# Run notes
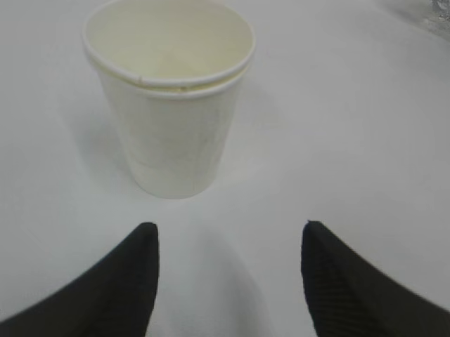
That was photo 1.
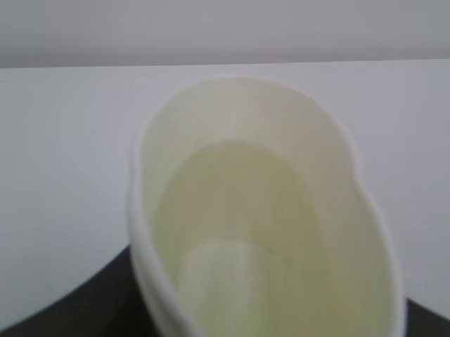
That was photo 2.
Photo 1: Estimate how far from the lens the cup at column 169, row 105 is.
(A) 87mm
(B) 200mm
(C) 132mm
C
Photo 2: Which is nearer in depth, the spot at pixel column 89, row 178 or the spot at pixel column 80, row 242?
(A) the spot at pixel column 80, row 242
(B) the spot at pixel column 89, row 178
A
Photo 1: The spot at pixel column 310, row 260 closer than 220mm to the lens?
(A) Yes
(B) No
A
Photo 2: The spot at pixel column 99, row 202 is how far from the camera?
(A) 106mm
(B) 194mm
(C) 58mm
B
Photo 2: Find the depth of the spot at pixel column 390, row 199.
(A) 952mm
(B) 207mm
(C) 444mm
B
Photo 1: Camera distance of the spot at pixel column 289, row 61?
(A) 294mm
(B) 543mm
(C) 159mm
A
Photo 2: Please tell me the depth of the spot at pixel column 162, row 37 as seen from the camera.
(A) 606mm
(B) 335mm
B
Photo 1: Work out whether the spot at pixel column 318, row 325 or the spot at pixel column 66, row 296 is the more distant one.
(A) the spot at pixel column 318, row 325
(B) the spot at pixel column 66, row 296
A
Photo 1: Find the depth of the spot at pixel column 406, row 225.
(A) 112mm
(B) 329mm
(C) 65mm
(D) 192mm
D
